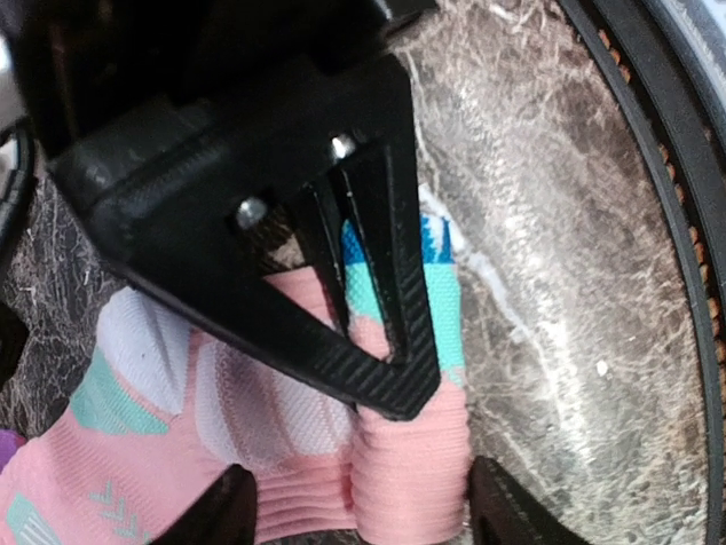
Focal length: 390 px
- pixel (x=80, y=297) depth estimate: 5.3 in
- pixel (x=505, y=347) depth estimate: 4.5 in
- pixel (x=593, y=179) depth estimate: 4.5 in
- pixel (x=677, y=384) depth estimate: 4.1 in
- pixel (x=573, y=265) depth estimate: 4.5 in
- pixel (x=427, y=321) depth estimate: 3.6 in
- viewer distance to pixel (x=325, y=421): 4.3 in
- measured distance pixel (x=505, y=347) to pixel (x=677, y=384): 2.8 in
